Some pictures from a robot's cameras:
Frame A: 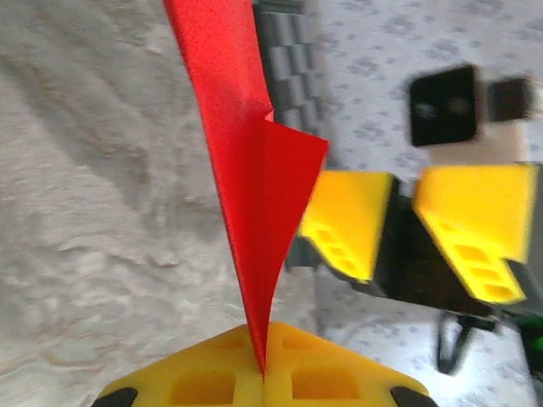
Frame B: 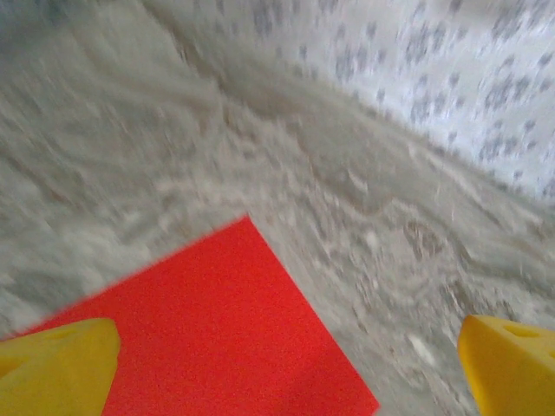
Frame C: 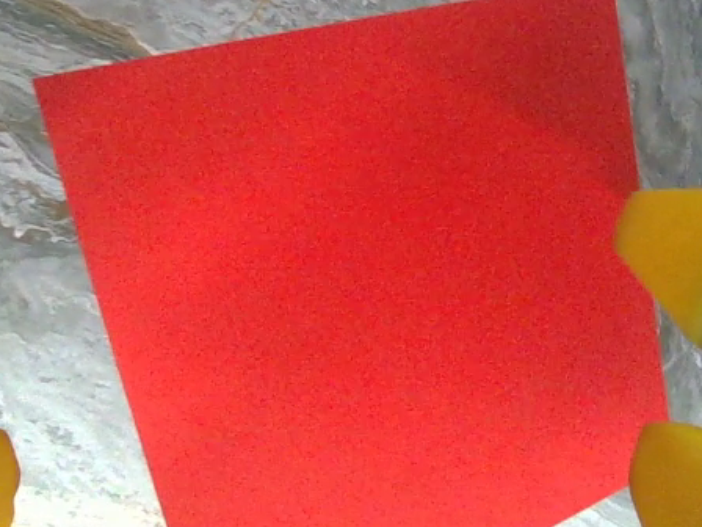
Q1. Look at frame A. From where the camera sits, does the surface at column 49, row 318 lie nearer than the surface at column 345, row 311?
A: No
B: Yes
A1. B

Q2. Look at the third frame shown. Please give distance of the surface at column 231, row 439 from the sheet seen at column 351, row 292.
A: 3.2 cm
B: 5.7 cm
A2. B

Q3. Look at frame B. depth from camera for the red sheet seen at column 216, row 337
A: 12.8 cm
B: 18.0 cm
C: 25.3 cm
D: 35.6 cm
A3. C

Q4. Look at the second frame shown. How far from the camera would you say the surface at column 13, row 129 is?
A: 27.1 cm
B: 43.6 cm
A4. A

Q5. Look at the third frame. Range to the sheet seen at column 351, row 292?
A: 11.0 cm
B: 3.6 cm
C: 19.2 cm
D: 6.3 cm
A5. C

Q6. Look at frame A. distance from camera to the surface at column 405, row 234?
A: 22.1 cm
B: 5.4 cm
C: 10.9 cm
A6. A

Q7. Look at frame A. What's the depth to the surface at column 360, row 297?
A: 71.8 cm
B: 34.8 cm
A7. A

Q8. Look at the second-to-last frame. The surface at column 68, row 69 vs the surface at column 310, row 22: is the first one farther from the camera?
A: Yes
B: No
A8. B

